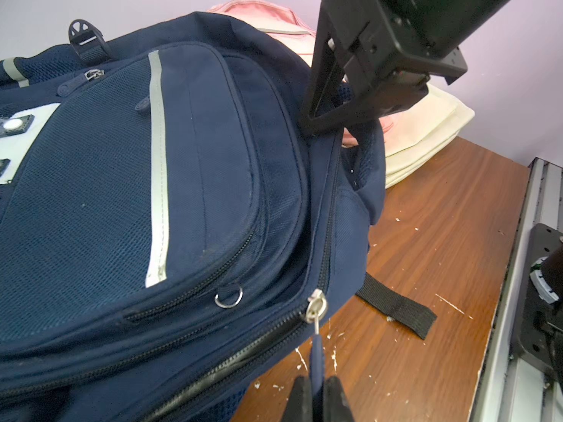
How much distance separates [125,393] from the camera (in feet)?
0.339

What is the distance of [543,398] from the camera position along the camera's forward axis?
18.0 centimetres

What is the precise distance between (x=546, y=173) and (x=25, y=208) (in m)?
0.618

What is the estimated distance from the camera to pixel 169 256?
114 millimetres

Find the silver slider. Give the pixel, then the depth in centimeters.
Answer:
(317,304), 10.0 centimeters

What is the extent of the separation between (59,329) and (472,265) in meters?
0.325

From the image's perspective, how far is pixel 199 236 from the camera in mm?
118

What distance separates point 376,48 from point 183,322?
135 millimetres

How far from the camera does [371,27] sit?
0.110 meters

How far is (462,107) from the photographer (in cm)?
38.3

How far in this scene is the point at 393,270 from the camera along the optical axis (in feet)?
0.799

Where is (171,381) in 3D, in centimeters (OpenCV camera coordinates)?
(-4.2, 6.1, 10.2)

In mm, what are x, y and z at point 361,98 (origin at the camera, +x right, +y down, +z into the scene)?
(41, -53, 127)

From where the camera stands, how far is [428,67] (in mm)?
117

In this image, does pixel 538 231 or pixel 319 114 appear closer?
pixel 319 114

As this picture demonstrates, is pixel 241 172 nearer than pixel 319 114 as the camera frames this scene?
Yes

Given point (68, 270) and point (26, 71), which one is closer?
point (68, 270)

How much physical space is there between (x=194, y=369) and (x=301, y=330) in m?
0.043
